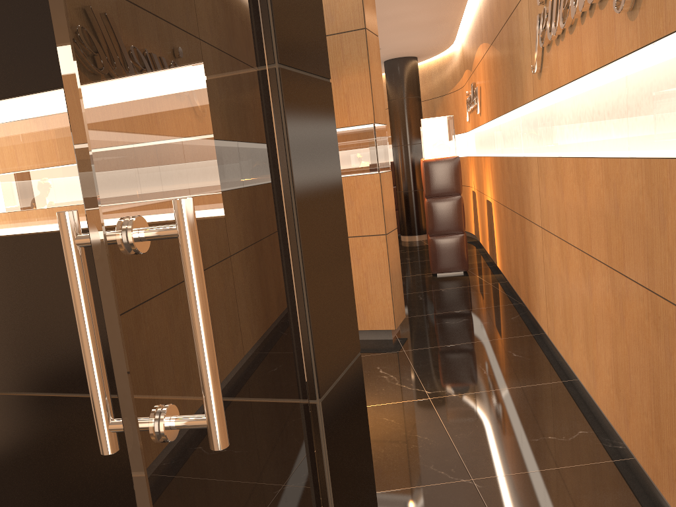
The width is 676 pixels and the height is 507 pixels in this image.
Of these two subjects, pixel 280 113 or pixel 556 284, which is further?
pixel 556 284

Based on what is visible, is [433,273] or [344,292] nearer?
[344,292]

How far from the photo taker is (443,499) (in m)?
2.67

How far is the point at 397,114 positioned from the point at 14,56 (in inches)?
368

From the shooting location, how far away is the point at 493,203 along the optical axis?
7.08 m

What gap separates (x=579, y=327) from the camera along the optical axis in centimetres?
345

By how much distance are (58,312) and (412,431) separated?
2.19 meters

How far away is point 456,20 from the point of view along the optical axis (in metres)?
7.97

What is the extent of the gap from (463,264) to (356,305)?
9.09ft

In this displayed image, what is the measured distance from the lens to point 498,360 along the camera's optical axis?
4323 mm

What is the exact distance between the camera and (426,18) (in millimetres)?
7652

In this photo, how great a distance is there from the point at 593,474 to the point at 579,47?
6.80ft

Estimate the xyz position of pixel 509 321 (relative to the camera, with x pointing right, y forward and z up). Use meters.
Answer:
(1.54, 5.27, -0.61)

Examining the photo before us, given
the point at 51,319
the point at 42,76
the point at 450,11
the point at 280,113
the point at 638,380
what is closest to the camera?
the point at 280,113

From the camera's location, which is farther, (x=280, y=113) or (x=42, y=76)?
(x=42, y=76)

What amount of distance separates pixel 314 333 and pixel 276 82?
65 centimetres

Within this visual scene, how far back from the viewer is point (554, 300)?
4.09m

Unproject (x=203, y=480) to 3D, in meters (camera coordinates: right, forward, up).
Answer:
(-0.19, 0.85, -0.33)

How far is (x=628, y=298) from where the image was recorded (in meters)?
2.54

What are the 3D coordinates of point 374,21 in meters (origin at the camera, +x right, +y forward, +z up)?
(0.31, 4.94, 1.96)

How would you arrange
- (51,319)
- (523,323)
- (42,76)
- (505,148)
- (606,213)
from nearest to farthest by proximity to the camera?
(42,76)
(51,319)
(606,213)
(523,323)
(505,148)

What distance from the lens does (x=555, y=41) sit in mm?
3409

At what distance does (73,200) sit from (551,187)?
10.1ft
